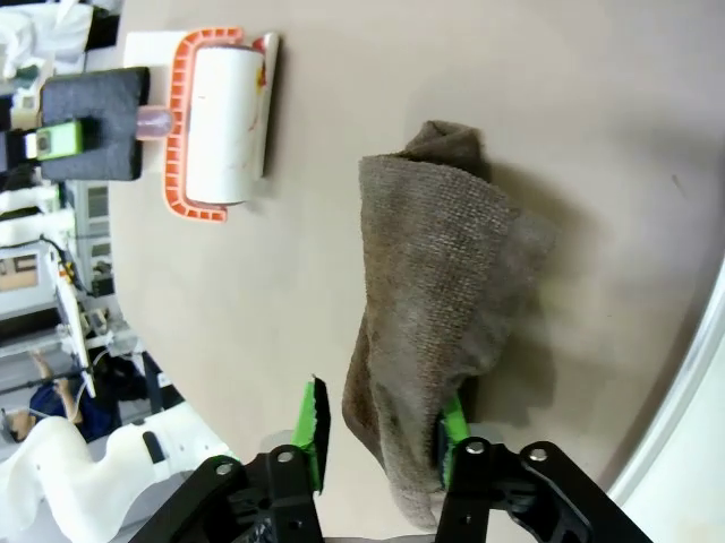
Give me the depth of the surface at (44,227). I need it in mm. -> Around 1500mm.
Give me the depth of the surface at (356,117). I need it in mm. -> Around 226mm.
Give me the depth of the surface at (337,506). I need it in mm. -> Around 321mm.
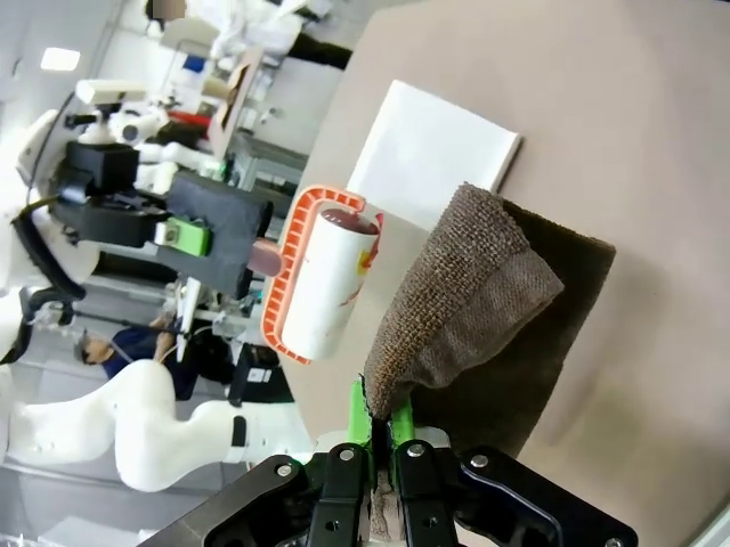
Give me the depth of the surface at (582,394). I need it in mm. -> Around 232mm.
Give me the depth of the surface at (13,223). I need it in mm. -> Around 267mm.
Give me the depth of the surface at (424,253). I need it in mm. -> Around 121mm.
